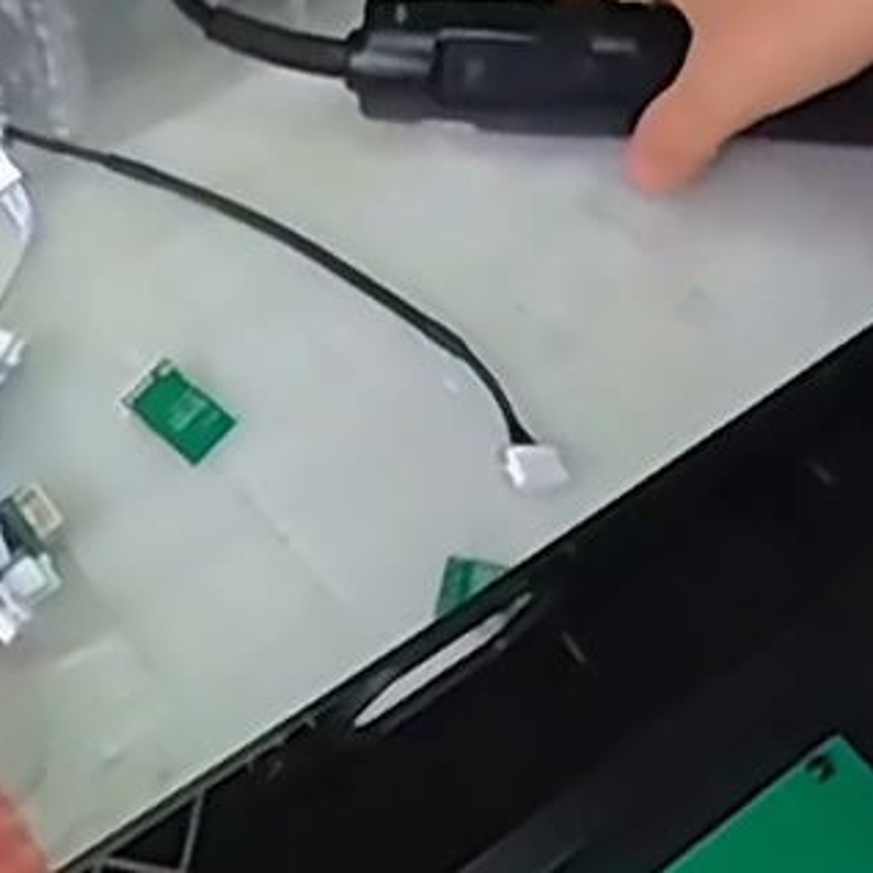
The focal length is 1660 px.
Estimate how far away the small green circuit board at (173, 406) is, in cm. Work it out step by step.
Edges: (140, 378), (218, 446)
Real size: about 2.6 cm
Size in the image = sqrt((218 - 140)^2 + (446 - 378)^2) = 103 px
Depth = focal length * real size / size in the image = 1660 * 2.6 / 103 = 41.9 cm
